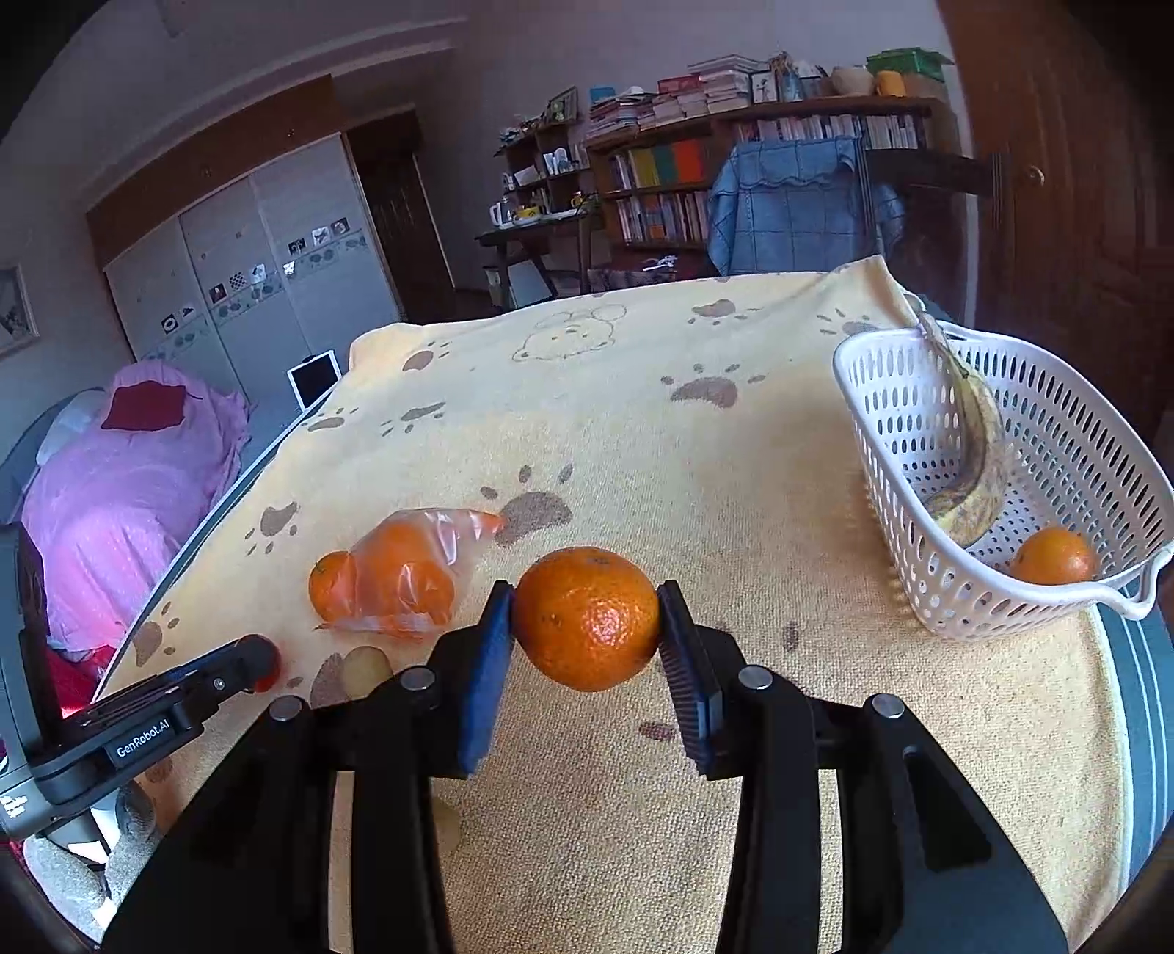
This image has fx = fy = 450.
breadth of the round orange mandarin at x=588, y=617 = 3.6 cm
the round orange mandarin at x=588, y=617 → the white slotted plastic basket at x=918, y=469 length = 21.0 cm
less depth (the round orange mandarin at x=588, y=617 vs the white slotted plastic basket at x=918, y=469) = The round orange mandarin
